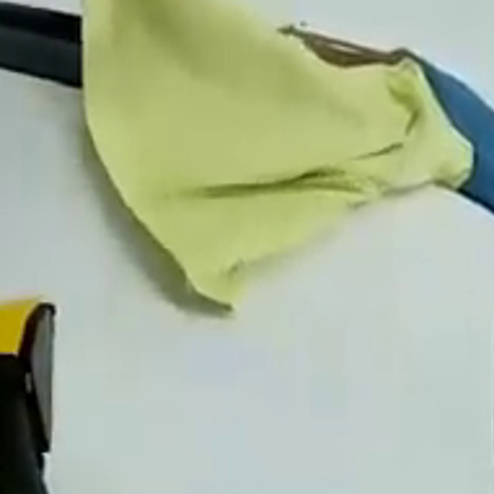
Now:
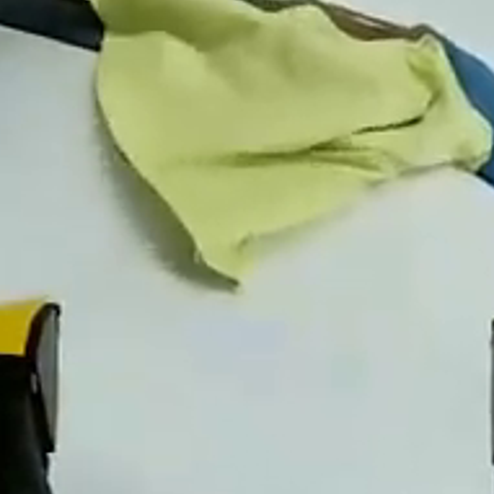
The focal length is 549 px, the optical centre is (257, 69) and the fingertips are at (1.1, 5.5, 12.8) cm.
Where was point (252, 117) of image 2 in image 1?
[238, 147]
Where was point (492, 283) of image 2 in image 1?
[475, 298]
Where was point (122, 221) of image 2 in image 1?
[114, 251]
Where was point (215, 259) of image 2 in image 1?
[206, 286]
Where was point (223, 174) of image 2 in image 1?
[211, 205]
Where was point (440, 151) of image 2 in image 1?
[422, 171]
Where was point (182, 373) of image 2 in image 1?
[176, 397]
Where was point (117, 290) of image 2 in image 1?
[111, 318]
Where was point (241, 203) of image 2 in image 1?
[230, 231]
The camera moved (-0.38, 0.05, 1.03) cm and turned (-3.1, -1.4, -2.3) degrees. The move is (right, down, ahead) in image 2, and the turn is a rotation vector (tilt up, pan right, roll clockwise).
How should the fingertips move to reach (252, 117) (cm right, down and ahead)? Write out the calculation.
Match in image 1: (238, 147)
Lens distortion: small
Corrected for the turn = (238, 147) rotated by (3.1, 1.4, 2.3) degrees = (249, 116)
Shift in x = 249 - 252 = -3 px, too small to triangulate
Depth ≈ 34.8 cm
Right of the camera = (x - centre x) · depth / focal length = (252 - 257) · 34.8 / 549 = -0.3 cm
Down from the camera = (y - centre y) · depth / focal length = (117 - 69) · 34.8 / 549 = 3.0 cm
Offset = (right, down, depth) - fingertips = (-0.3, 3.0, 34.8) - (1.1, 5.5, 12.8) = (-1.4, -2.5, 22.0) cm
Between the fingers? no
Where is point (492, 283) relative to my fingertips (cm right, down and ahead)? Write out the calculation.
Match in image 1: (475, 298)
Lens distortion: too large to triangulate
Depth ≈ 27.8 cm
Right of the camera ≈ 13.5 cm
Down from the camera ≈ 12.3 cm
Offset = (right, down, depth) - fingertips = (13.5, 12.3, 27.8) - (1.1, 5.5, 12.8) = (12.4, 6.8, 15.0) cm
Between the fingers? no
